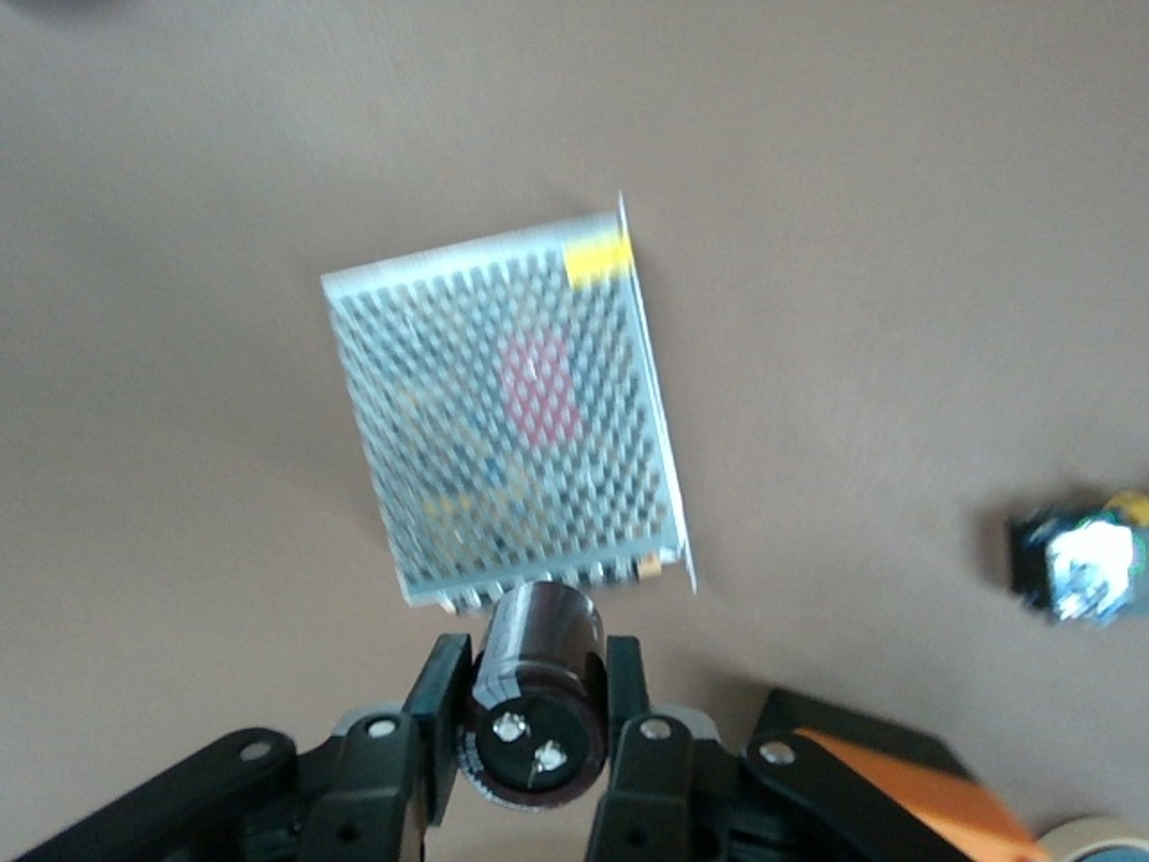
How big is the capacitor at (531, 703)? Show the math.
Real span ≈ 4.7 cm
Edge pixels: (531, 584), (531, 809)
Apparent span = 809 - 584 = 225 px
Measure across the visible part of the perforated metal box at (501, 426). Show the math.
Real span ≈ 9.4 cm
Edge pixels: (367, 455), (657, 393)
Apparent span = √((657 - 367)² + (455 - 393)²) = 297 px
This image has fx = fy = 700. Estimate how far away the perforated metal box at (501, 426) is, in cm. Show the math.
Depth = focal length · real span / apparent span = 700 · 9.4 / 297 = 22.2 cm
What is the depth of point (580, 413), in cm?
21.7
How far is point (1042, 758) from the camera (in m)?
0.276
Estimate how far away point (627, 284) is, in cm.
21.0
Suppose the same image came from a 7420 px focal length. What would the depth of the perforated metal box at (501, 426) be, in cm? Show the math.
Depth = focal length · real span / apparent span = 7420 · 9.4 / 297 = 234.8 cm
